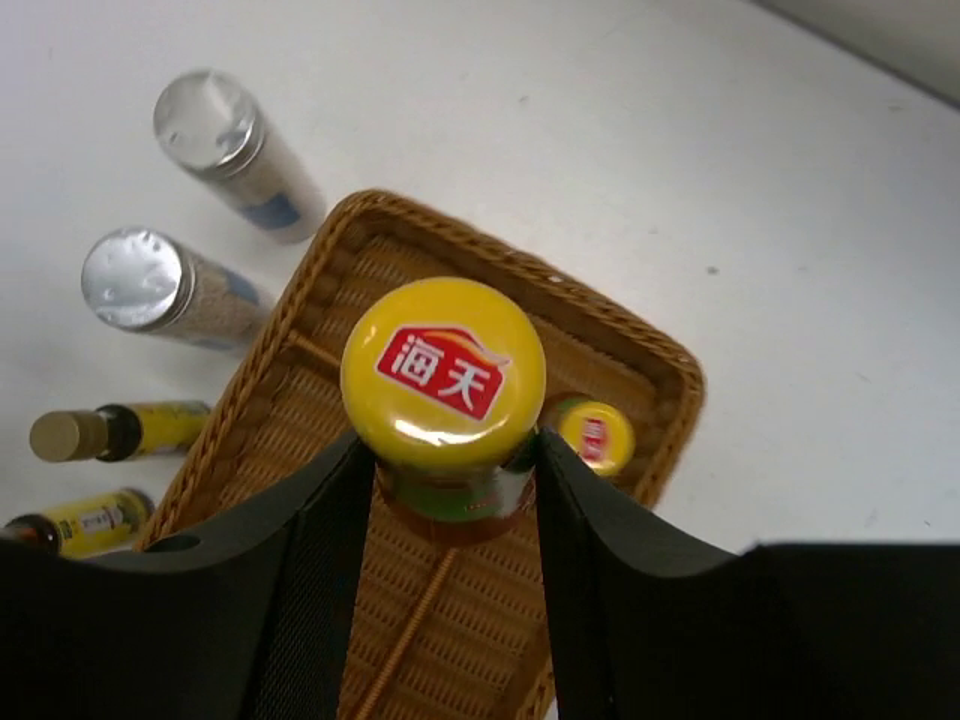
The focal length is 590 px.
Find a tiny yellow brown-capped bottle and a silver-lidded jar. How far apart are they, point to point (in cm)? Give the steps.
Tiny yellow brown-capped bottle: pixel (111, 434), depth ~ 34.2 cm
Silver-lidded jar: pixel (212, 128), depth ~ 32.9 cm
Offset across the image ~ 18.6 cm
Depth offset = 34.2 - 32.9 = 1.3 cm
Straight-line distance = sqrt(offset across the image**2 + depth offset**2) = sqrt(18.6**2 + 1.3**2) = 18.6 cm
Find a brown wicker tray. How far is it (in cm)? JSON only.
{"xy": [447, 641], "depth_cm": 44.2}
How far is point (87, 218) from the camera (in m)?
0.478
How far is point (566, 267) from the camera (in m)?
0.470
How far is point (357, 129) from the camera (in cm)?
48.1
